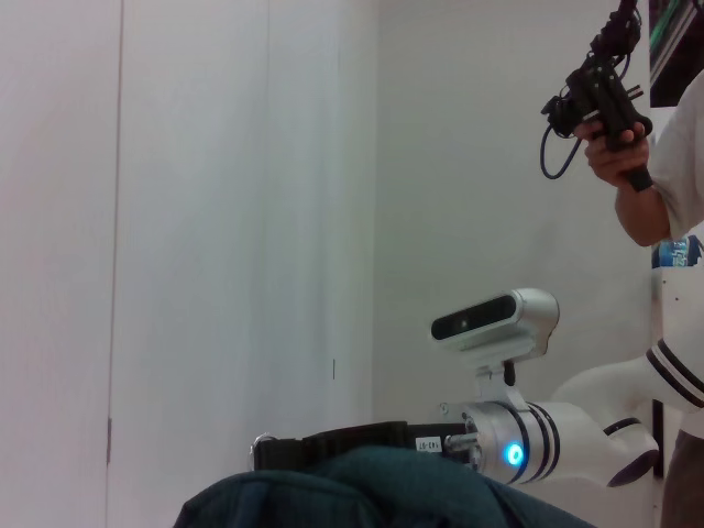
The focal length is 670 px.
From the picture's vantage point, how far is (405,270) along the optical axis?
67.76 inches

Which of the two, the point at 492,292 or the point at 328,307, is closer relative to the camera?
the point at 328,307

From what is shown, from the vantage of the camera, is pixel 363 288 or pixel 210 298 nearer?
pixel 210 298

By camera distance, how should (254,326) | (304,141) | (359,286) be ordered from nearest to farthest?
(254,326) < (304,141) < (359,286)

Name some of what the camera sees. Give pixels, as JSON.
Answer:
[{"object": "person", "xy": [660, 175]}]

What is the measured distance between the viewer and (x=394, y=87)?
5.785ft

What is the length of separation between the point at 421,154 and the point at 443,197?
12.7 cm

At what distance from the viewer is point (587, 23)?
5.508 ft

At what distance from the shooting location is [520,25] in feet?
5.605

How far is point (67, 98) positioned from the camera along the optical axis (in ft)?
1.946

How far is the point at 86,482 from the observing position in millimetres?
623

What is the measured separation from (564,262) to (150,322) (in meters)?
1.192

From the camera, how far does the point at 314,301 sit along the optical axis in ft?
4.053

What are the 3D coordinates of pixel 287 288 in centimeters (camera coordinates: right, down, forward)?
(-9.6, 3.5, 110.9)

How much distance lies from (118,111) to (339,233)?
76.9 centimetres

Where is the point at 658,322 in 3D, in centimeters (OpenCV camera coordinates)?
(73.7, 13.0, 159.4)

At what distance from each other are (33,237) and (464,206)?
4.214 feet

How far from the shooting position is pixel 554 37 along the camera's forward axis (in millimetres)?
1691
